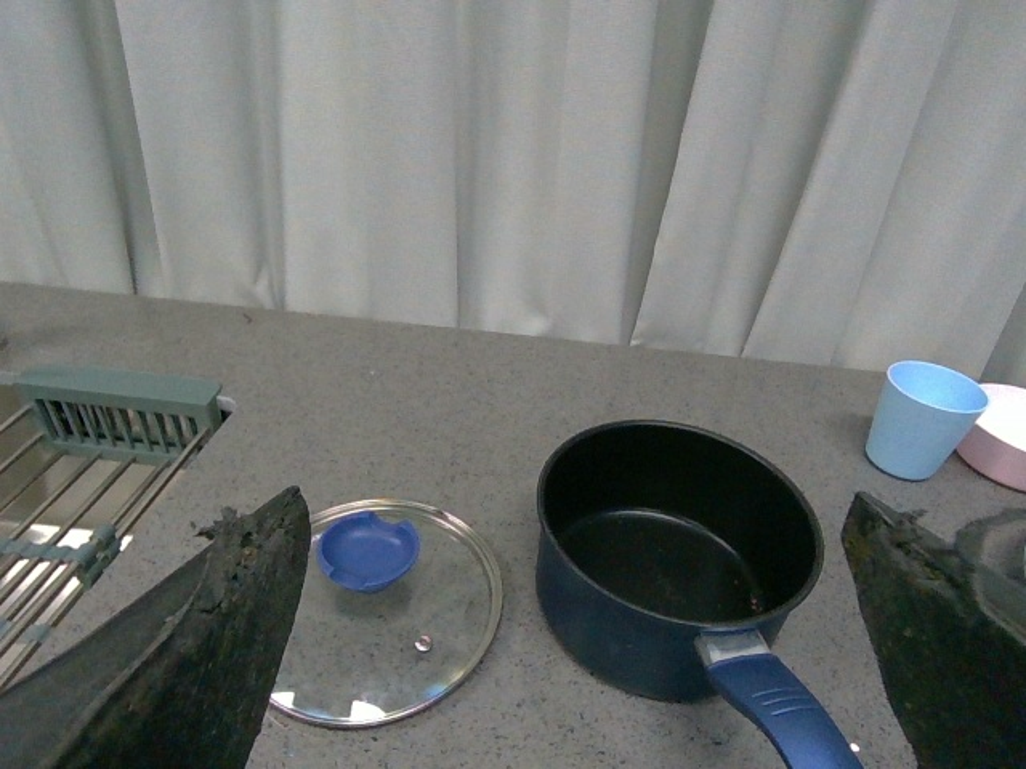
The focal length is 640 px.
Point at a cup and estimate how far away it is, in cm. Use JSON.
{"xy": [932, 404], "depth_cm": 50.7}
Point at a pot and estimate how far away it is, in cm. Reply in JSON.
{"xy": [682, 545], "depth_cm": 46.1}
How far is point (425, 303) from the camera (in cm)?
72.0
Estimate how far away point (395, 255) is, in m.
0.690
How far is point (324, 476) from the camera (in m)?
0.515
